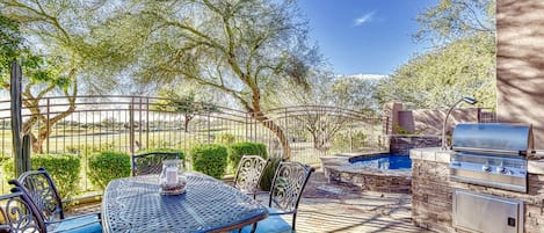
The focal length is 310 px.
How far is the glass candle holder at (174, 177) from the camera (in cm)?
236.1
